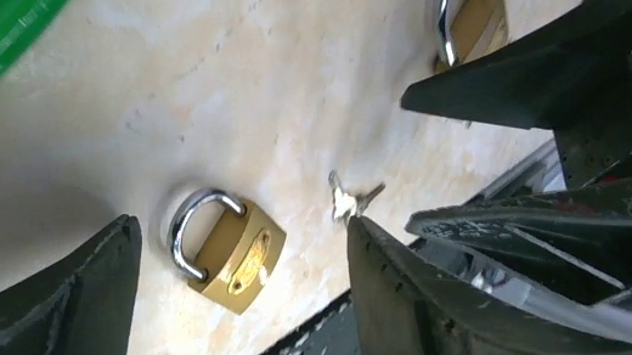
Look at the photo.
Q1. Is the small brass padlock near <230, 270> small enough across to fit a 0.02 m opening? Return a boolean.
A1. false

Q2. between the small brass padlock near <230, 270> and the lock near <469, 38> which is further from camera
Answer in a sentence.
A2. Of the small brass padlock near <230, 270> and the lock near <469, 38>, the one sitting further away is the lock.

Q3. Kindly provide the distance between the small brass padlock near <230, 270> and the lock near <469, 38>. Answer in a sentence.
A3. The segment joining the small brass padlock near <230, 270> and the lock near <469, 38> has a length of 0.189 m.

